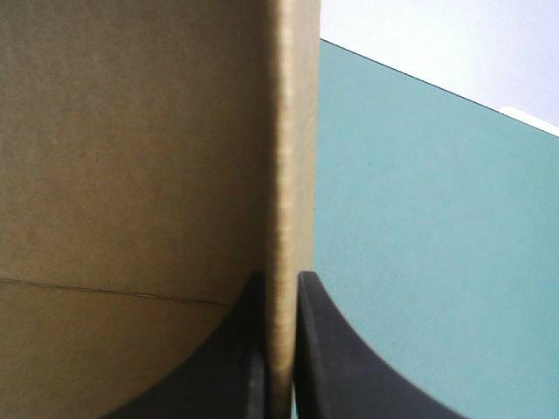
**Question:** What's the z-distance of pixel (328, 144) from the camera?
**Answer:** Approx. 48.4 centimetres.

**Question:** What depth would a depth sensor at the camera report for pixel (517, 114)?
**Answer:** Approx. 55.8 centimetres.

**Question:** Please report the distance between the lens and pixel (86, 214).
**Answer:** Approx. 17.0 centimetres.

**Question:** Looking at this photo, what's the depth of pixel (129, 287)?
**Answer:** Approx. 17.8 centimetres.

**Question:** Need depth of pixel (535, 252) from the camera.
**Answer:** Approx. 49.5 centimetres.

**Question:** So how far away from us is pixel (46, 98) in this picture?
**Answer:** Approx. 16.1 centimetres.

**Question:** What is the distance between the camera and pixel (457, 45)?
**Answer:** Approx. 57.3 centimetres.

